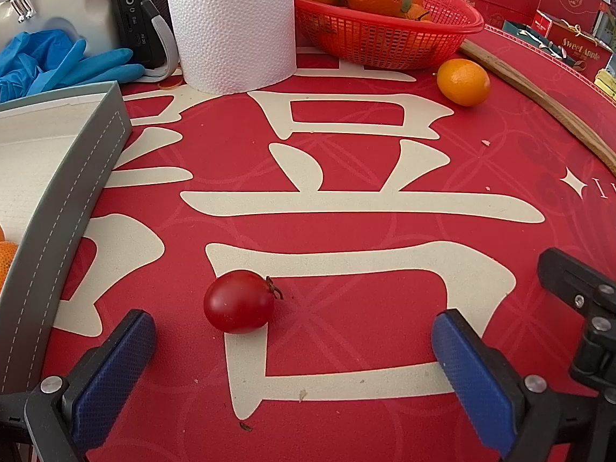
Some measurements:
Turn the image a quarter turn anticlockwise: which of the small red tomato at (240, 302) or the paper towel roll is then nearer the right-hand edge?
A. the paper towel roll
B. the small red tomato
B
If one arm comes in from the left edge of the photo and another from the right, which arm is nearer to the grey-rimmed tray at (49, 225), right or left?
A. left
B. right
A
